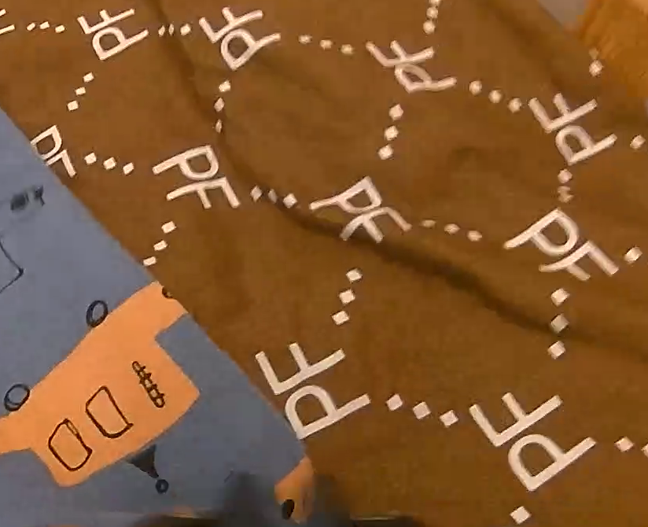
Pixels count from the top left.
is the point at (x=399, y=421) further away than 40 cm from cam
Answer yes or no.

no

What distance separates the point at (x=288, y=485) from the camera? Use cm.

15.1 cm

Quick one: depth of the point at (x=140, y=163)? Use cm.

22.9 cm

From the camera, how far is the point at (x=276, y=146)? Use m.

0.225 m

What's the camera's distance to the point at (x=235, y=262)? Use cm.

20.2 cm

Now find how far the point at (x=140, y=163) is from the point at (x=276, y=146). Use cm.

5.6 cm

